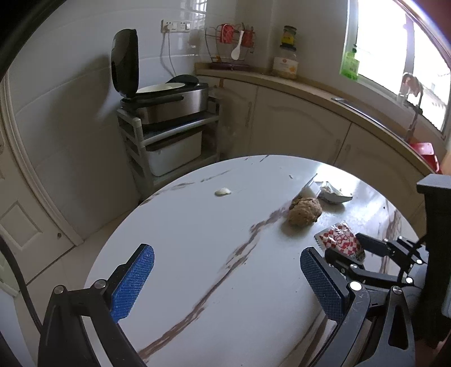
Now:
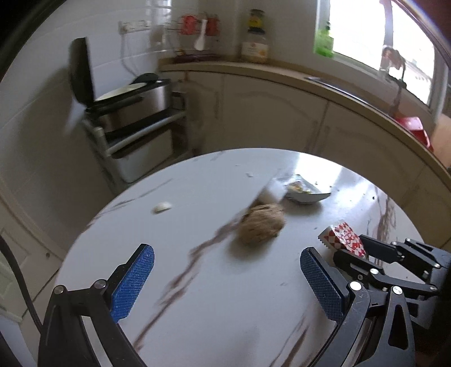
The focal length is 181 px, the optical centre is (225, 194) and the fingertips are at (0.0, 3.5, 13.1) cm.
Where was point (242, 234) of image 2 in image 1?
[291, 217]
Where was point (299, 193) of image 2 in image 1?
[329, 193]
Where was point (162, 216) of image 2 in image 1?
[222, 200]
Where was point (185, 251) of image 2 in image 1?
[246, 227]
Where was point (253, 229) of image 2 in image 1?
[300, 213]
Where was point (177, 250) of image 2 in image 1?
[236, 227]
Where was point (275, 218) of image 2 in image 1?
[316, 207]
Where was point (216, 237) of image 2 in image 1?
[269, 219]
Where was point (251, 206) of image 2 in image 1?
[296, 199]
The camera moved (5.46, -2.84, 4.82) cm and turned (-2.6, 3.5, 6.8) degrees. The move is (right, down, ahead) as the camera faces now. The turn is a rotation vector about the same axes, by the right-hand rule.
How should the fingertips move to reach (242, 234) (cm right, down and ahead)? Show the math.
Same point in image 1: (291, 217)
Lens distortion: too large to triangulate
Depth ≈ 17.7 cm
Right of the camera = (x − centre x) × depth ÷ focal length = (242 − 225) × 17.7 ÷ 181 = 1.7 cm
Down from the camera = (y − centre y) × depth ÷ focal length = (234 − 194) × 17.7 ÷ 181 = 3.9 cm
From the fingertips = (right, down, depth) − fingertips = (1.7, 3.9, 17.7) − (0.0, 3.5, 13.1) = (1.7, 0.4, 4.6) cm
Between the fingers? no
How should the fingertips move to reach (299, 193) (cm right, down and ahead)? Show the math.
Same point in image 1: (329, 193)
Lens distortion: too large to triangulate
Depth ≈ 21.6 cm
Right of the camera ≈ 9.4 cm
Down from the camera ≈ -0.2 cm
From the fingertips = (right, down, depth) − fingertips = (9.4, -0.2, 21.6) − (0.0, 3.5, 13.1) = (9.4, -3.7, 8.5) cm
Between the fingers? no
